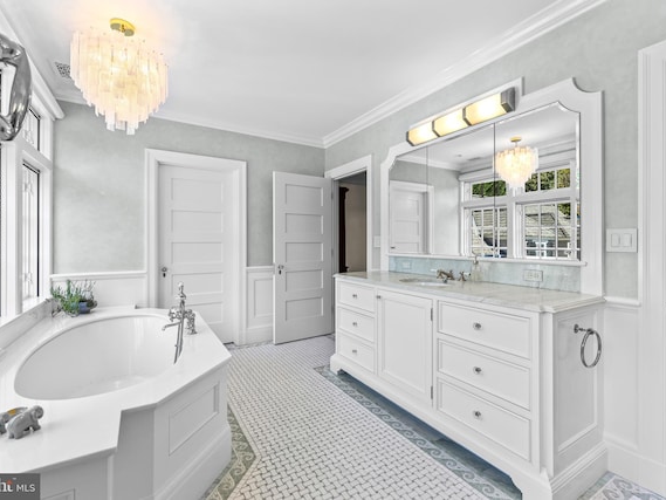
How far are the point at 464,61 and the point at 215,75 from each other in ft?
6.22

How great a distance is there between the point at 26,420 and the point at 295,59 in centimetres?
251

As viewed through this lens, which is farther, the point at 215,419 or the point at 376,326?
the point at 376,326

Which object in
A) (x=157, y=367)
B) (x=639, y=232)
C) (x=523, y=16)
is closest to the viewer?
(x=639, y=232)

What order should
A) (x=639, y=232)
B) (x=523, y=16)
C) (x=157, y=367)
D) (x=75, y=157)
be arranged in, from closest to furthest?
(x=639, y=232)
(x=523, y=16)
(x=157, y=367)
(x=75, y=157)

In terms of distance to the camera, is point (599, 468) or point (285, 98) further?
point (285, 98)

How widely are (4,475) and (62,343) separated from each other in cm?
177

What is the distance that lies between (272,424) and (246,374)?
0.92 m

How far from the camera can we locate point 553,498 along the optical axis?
4.79ft

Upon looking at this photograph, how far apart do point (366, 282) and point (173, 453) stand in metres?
1.60

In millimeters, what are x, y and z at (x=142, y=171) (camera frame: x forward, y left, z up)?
(3347, 1869, 768)

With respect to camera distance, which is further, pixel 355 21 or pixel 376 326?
pixel 376 326

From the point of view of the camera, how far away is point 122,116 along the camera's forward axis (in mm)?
1988

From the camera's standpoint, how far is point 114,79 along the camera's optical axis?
1.86 metres

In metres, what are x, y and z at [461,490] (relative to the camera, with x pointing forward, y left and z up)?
(1.62, -0.61, -1.14)

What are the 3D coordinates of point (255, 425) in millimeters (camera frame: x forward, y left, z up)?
(2176, 492, -1120)

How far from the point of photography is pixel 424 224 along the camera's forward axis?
291cm

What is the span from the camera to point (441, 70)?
8.54ft

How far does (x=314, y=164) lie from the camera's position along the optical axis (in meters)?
4.38

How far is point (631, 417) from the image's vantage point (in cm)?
169

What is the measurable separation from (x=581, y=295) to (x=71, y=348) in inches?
127

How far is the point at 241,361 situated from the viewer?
3372mm

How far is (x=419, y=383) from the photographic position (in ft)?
6.95
